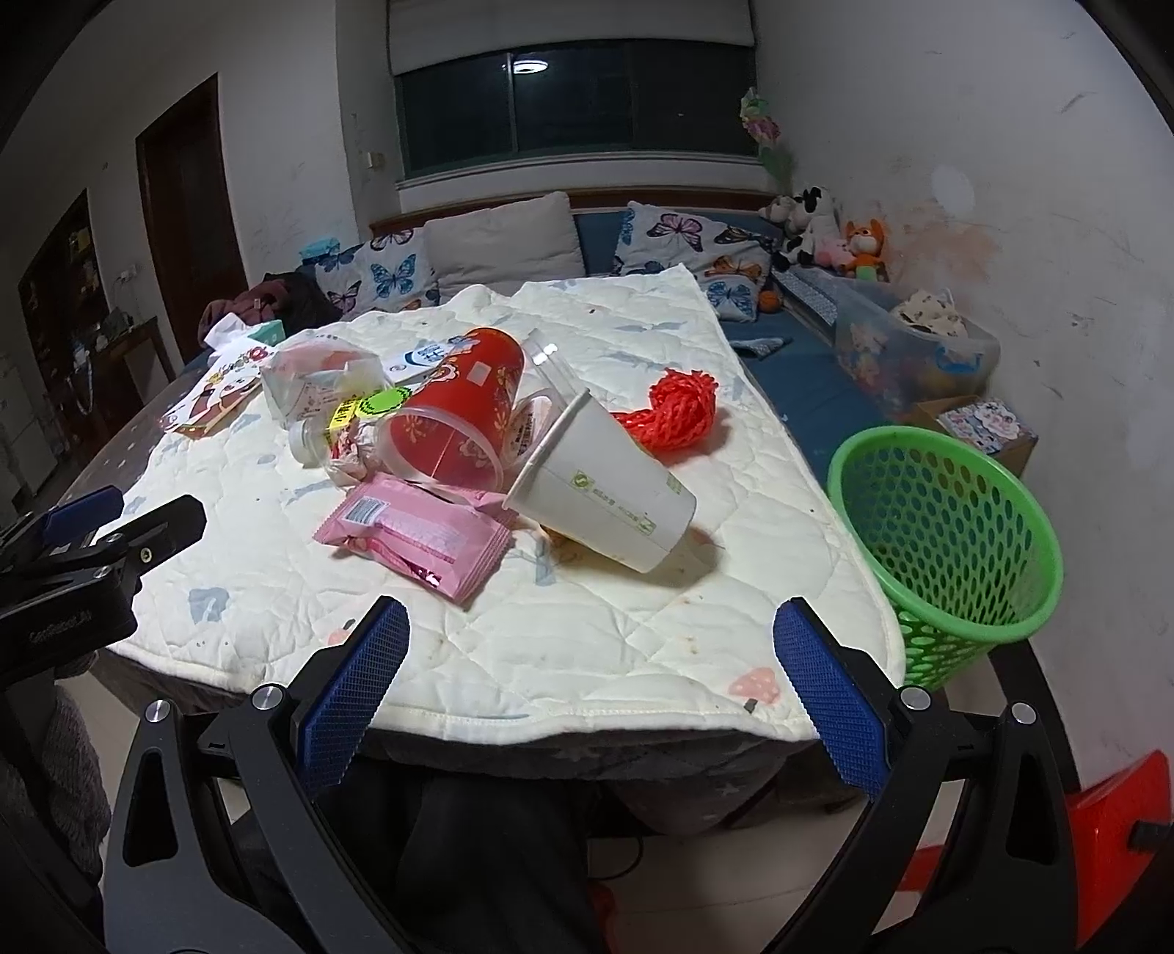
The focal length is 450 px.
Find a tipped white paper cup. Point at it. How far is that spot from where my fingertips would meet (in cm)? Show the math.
Where the fingertips would meet: at (594, 598), depth ≈ 12.9 cm
Tipped white paper cup: at (613, 500), depth ≈ 21.6 cm
Ahead = object depth - fingertip depth = 21.6 - 12.9 = 8.7 cm
Right of the fingertips ≈ 0.9 cm
Down from the fingertips ≈ -2.4 cm
Total distance = sqrt(ahead^2 + right^2 + down^2) = sqrt(8.7^2 + 0.9^2 + (-2.4)^2) = 9.1 cm
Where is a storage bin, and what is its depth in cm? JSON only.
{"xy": [916, 360], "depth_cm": 78.4}
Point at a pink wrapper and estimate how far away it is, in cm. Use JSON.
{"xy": [417, 529], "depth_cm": 24.9}
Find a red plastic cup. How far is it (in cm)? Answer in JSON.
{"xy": [459, 422], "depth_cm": 24.9}
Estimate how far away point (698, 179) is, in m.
2.017
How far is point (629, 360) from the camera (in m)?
0.474
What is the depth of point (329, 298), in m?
1.611
